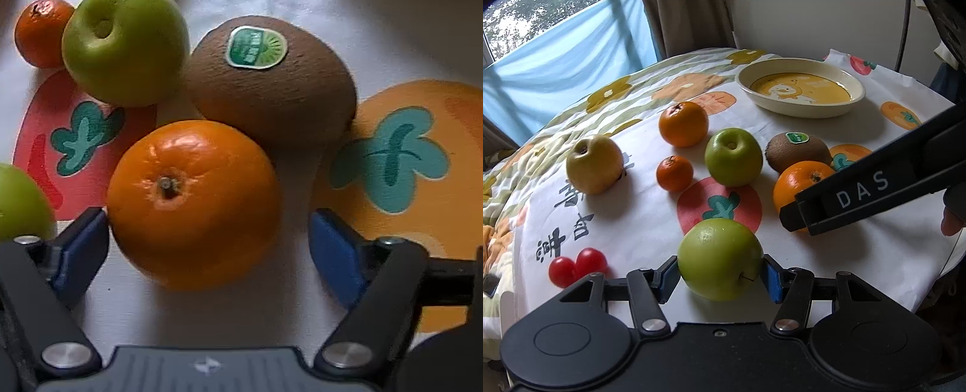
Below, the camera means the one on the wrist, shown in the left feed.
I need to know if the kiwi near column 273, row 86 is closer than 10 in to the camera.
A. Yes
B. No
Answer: A
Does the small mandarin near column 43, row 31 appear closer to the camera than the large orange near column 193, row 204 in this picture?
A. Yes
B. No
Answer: B
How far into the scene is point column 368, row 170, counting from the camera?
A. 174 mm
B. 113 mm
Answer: A
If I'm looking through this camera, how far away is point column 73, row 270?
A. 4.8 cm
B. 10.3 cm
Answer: B
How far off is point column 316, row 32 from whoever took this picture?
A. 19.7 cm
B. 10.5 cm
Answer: A
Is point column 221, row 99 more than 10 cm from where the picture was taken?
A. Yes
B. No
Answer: A
